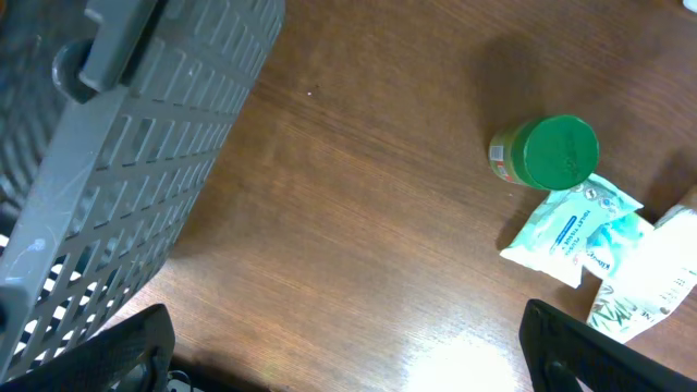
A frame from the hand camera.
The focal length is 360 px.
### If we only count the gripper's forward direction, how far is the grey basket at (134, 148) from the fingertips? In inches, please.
Still 4 inches.

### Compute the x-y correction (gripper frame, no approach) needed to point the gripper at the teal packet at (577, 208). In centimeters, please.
You'd move 23 centimeters to the right and 9 centimeters down.

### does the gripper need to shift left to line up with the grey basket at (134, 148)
yes

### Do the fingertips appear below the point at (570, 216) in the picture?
Yes.

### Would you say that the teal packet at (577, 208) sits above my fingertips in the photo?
Yes.

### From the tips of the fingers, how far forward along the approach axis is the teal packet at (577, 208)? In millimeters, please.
Roughly 238 millimeters.

